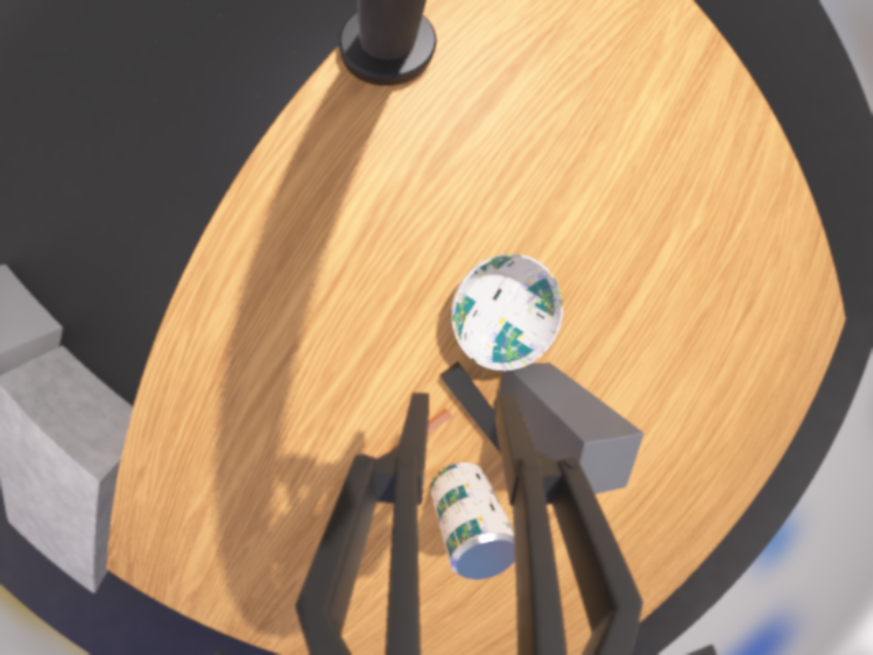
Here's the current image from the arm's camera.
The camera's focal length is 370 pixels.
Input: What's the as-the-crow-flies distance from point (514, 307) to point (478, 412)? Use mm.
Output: 112 millimeters
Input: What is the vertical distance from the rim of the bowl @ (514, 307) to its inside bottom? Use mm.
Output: 37 millimeters
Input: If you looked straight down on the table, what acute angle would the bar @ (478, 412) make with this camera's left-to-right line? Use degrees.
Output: 55°
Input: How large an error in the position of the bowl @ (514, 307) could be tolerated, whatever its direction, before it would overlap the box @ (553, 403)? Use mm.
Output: 10 millimeters
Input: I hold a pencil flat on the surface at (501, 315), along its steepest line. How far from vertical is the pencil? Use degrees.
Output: 90°
